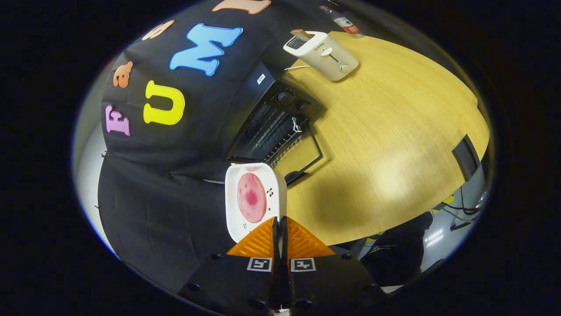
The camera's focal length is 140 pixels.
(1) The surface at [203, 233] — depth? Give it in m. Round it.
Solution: 0.82 m
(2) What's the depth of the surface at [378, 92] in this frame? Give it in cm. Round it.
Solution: 25 cm
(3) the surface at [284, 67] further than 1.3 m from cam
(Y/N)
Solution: N
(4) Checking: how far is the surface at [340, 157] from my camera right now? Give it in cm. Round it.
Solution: 33 cm
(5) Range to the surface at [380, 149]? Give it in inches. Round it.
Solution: 10 in
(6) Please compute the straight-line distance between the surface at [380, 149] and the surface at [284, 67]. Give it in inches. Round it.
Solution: 26 in
